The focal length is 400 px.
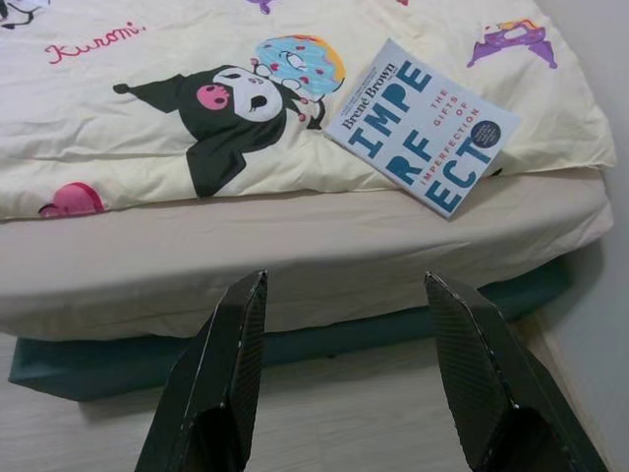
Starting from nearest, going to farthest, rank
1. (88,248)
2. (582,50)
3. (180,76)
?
(88,248) < (180,76) < (582,50)

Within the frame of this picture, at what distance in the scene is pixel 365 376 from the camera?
30.57 inches

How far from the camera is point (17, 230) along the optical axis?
0.439 metres

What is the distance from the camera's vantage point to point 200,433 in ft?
0.213

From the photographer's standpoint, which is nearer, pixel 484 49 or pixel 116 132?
pixel 116 132

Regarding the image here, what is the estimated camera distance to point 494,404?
2.76 inches

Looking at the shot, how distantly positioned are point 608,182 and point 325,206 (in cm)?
43.9

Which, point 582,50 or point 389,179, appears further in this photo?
point 582,50

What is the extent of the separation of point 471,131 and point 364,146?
0.128 metres

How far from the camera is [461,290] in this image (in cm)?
9.5

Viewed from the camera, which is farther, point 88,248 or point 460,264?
point 460,264

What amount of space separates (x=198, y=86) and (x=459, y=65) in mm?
353

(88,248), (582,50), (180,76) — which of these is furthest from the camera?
(582,50)

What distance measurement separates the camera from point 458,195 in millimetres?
484

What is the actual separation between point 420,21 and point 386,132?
0.797 ft

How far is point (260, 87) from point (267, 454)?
0.586m

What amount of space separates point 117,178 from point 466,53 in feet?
1.607

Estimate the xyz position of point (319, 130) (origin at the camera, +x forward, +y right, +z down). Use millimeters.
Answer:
(510, 7, -132)

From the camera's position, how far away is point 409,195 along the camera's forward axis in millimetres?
506

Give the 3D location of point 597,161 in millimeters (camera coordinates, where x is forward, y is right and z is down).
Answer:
(534, 376, -97)

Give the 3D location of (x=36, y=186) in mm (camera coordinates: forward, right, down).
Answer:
(440, -304, -53)

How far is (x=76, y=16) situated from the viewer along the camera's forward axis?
562mm

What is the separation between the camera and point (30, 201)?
0.438m
